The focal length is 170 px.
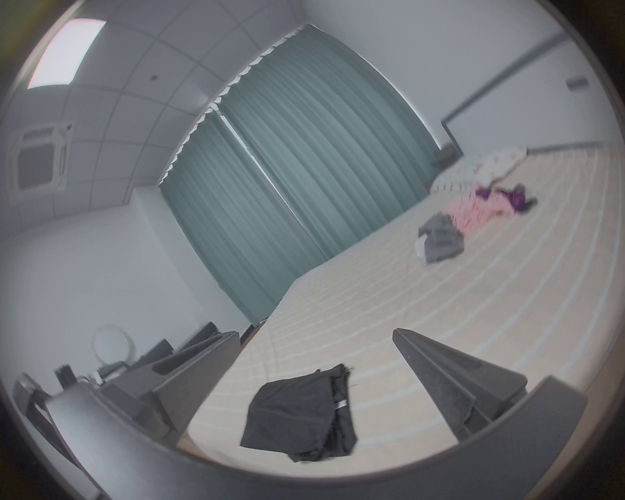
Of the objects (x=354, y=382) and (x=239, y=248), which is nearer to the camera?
(x=354, y=382)

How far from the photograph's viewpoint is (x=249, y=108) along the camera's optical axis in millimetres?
1548

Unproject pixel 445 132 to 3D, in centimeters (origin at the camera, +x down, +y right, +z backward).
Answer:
(-108.4, 121.9, -109.7)

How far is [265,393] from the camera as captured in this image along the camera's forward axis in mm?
403

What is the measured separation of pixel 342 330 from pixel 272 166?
176.8 centimetres

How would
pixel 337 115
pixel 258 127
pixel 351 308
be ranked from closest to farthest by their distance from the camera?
pixel 351 308 < pixel 337 115 < pixel 258 127

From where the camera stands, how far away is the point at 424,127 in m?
1.300

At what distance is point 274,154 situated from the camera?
1678 mm

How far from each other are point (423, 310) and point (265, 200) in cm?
187.4

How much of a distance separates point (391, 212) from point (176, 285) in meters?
2.859

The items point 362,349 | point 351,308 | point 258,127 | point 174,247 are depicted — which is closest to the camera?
point 362,349

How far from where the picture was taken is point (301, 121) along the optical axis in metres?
1.518

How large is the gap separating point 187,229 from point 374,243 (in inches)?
103.72

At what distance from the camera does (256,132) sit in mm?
1629

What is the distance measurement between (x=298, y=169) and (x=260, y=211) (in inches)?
26.18

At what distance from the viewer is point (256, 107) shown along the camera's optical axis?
1.533 m

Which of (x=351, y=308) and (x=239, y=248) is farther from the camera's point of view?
(x=239, y=248)

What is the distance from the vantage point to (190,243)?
2.299 metres

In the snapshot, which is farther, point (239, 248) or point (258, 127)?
point (239, 248)

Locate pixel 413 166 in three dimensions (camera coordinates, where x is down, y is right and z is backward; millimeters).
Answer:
(-853, 1032, -1460)

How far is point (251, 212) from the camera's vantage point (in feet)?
6.467

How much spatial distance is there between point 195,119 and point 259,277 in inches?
94.89

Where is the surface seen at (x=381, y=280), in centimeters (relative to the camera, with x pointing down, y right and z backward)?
(12.1, 28.1, -65.7)
